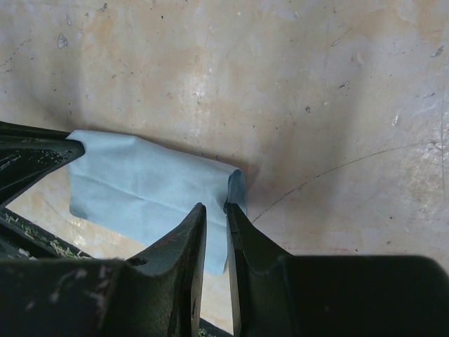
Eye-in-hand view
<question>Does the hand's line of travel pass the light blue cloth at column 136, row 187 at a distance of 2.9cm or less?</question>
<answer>no</answer>
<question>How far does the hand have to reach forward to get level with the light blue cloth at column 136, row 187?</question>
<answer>2.7cm</answer>
